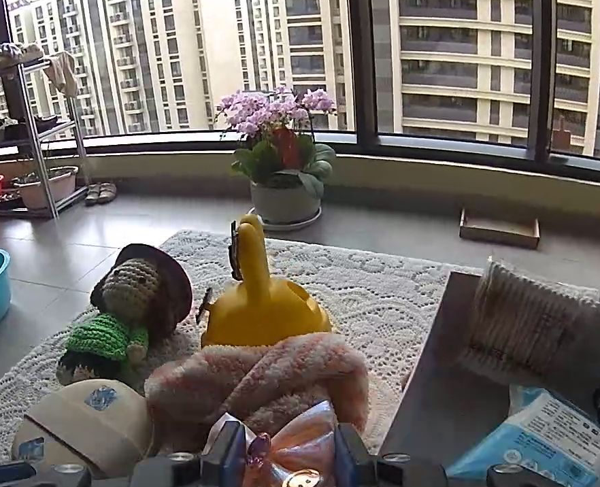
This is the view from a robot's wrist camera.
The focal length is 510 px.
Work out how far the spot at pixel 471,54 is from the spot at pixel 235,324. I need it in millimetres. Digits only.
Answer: 1729
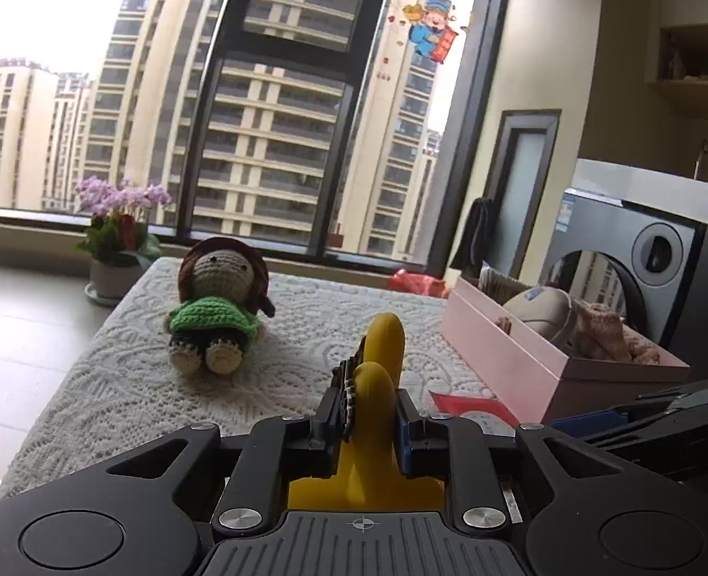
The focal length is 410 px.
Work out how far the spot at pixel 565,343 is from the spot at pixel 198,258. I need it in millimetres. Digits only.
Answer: 322
